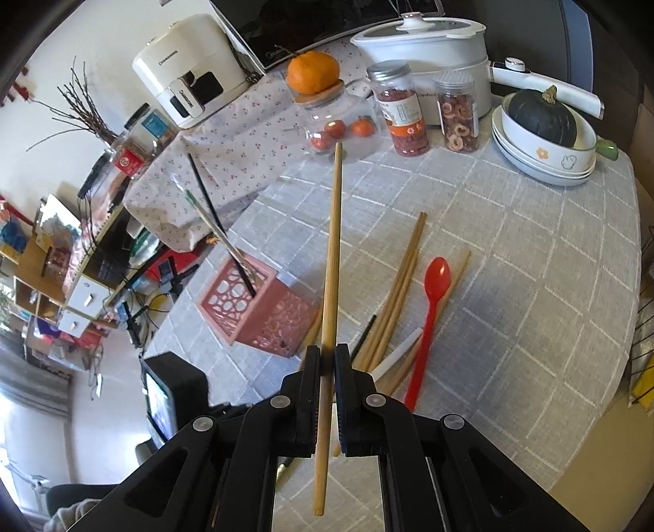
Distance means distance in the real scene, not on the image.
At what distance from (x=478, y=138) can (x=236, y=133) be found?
543 millimetres

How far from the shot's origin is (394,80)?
22.7 cm

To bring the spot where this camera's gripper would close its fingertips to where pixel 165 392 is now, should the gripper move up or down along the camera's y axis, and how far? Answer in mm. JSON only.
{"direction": "down", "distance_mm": 30}

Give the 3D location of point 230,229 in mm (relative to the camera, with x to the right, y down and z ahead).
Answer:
(-187, -110, 444)

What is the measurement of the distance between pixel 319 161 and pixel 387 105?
180 mm

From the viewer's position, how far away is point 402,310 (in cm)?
25.4

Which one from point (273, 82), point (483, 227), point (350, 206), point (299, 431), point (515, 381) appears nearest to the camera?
point (299, 431)

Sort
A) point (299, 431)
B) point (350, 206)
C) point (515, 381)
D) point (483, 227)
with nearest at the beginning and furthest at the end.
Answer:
point (299, 431), point (515, 381), point (483, 227), point (350, 206)

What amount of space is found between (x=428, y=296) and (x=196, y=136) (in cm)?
63.5

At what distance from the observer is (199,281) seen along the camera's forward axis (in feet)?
1.39

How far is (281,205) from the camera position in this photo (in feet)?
1.33

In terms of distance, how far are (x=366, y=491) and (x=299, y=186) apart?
446 millimetres

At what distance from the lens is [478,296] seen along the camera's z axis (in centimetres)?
22.5

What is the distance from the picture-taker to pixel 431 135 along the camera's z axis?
0.34 metres

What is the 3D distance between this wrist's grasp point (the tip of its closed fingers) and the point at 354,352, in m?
0.13

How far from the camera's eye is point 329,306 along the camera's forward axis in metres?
0.13

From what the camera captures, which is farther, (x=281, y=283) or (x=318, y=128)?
(x=318, y=128)

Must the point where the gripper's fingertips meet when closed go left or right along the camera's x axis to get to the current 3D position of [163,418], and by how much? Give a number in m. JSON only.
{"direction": "left", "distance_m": 0.115}

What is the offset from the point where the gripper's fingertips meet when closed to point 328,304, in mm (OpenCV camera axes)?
(-1, -27, 6)

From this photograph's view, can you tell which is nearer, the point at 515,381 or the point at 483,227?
the point at 515,381

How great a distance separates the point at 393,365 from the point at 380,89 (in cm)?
33.6

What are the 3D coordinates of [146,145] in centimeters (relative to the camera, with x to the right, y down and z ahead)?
(-51.0, -39.9, 48.1)

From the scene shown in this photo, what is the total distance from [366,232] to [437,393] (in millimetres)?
206

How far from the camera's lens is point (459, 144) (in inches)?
11.49

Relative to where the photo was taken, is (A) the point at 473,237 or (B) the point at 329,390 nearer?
(B) the point at 329,390

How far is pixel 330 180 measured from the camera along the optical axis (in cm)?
38.3

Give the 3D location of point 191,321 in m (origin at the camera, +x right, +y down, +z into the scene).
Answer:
(-0.240, 0.058, 0.390)
